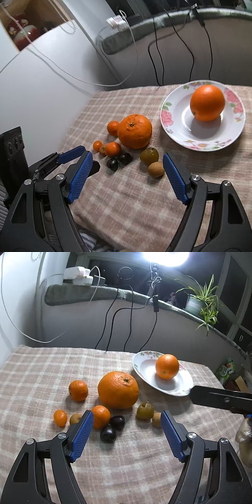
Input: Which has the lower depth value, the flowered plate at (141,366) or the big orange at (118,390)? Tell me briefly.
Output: The nearer one is the big orange.
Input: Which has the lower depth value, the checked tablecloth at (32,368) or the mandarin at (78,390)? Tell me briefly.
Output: The nearer one is the mandarin.
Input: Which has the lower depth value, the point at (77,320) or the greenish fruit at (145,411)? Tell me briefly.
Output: The nearer one is the greenish fruit at (145,411).
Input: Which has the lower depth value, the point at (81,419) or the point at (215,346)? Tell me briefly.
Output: The nearer one is the point at (81,419).
